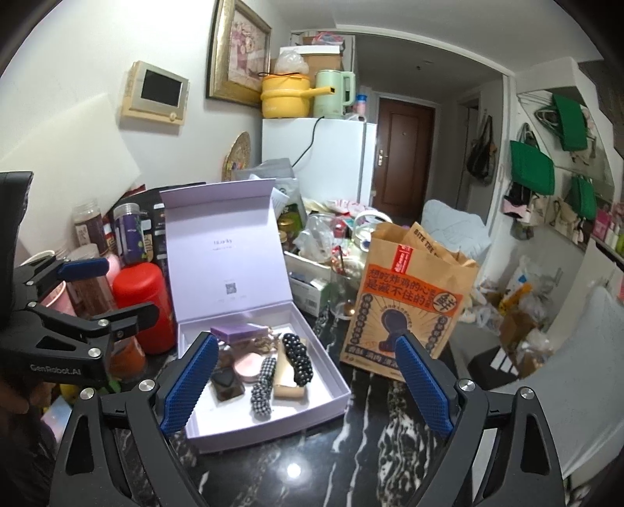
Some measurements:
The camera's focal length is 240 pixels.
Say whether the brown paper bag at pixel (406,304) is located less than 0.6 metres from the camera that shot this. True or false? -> true
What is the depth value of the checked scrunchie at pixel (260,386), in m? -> 0.312
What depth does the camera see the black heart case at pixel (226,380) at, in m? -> 0.312
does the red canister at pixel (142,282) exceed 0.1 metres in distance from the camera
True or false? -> true
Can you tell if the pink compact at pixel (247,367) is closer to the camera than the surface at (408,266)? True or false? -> false
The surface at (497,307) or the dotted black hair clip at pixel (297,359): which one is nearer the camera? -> dotted black hair clip at pixel (297,359)
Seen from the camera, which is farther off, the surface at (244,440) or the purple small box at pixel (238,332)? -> purple small box at pixel (238,332)
